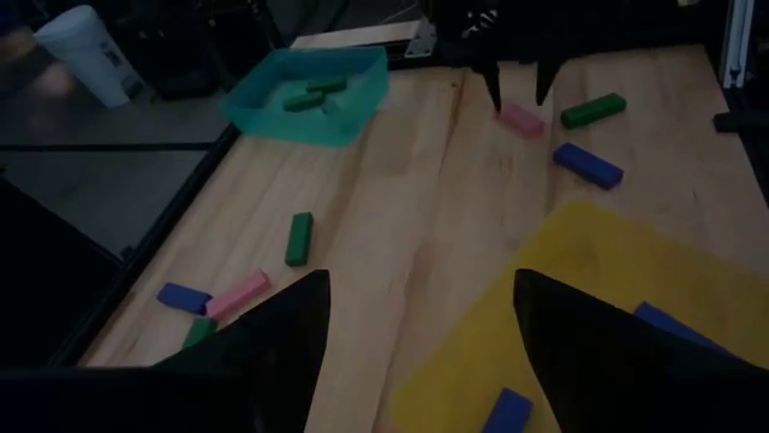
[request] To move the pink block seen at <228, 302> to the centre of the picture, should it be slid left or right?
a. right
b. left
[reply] a
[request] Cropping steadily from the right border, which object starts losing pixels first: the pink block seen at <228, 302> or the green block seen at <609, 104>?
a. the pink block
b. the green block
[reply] b
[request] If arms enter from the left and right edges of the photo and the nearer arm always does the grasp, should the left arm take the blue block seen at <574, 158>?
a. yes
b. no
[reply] b
